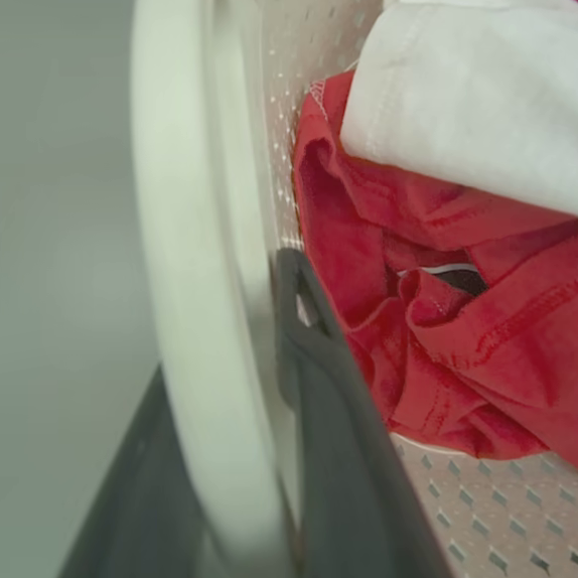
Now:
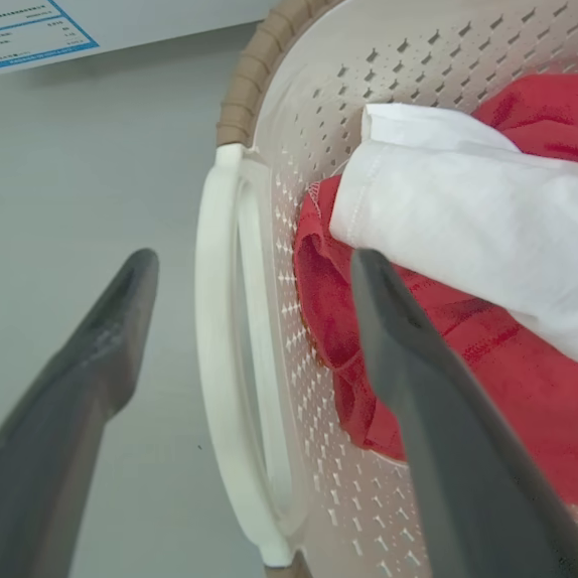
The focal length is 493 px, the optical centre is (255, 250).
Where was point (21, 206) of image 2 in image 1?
out of view
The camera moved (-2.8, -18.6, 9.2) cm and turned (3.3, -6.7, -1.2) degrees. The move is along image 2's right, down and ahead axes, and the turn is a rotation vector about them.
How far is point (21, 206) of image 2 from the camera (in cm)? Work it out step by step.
Same point in image 1: out of view, so can't triangulate
Estimated depth ≈ 32.2 cm
